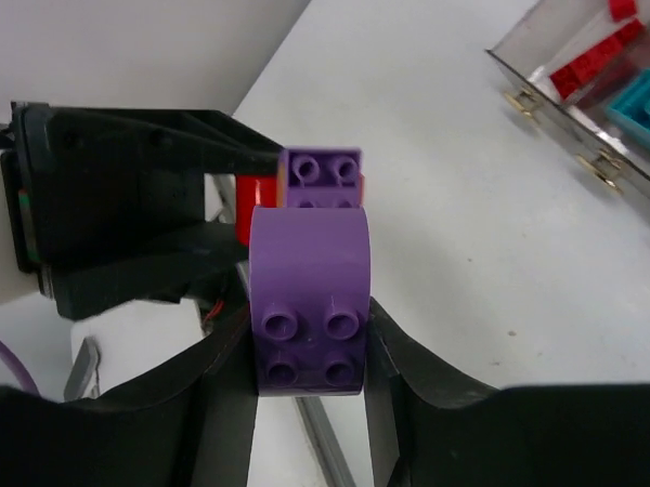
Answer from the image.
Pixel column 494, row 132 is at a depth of 0.376 m.
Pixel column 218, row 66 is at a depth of 0.719 m.
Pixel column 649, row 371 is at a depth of 0.266 m.
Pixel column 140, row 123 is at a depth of 0.176 m.
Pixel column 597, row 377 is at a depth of 0.285 m.
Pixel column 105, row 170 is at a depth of 0.172 m.
